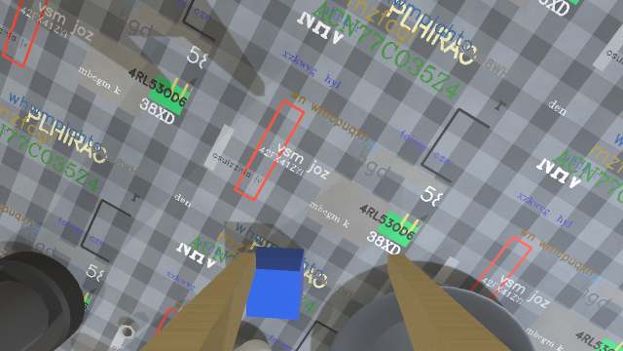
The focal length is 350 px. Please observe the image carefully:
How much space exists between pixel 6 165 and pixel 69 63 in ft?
0.34

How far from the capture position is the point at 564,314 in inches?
10.90

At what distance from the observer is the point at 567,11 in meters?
0.23

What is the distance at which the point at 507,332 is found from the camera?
0.27m

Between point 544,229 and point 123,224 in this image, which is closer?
point 544,229

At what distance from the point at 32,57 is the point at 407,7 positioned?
27.9 cm

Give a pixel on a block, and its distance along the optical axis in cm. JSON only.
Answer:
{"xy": [276, 284], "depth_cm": 24.7}

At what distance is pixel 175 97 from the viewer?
26.3 centimetres

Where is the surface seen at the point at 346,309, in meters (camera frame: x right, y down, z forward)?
(0.029, 0.111, 0.289)

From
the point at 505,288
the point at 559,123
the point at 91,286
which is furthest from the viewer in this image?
the point at 91,286

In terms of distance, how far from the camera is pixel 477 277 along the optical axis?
0.28m

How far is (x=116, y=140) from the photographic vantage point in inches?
10.74

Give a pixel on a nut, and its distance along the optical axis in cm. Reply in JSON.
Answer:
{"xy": [128, 332], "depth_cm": 30.5}

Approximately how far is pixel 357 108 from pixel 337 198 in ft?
0.23

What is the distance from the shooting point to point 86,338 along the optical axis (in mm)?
313

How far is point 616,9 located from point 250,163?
27.1 cm

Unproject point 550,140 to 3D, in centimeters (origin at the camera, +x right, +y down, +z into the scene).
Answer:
(17.2, -2.5, 25.0)

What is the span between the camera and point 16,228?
29.5 centimetres

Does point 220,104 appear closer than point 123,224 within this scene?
Yes
